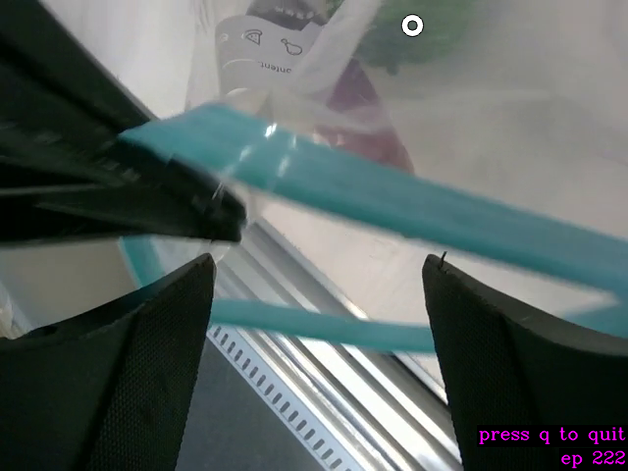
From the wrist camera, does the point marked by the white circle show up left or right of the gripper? Right.
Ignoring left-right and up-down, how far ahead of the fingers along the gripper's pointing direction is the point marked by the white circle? 17.6 cm.
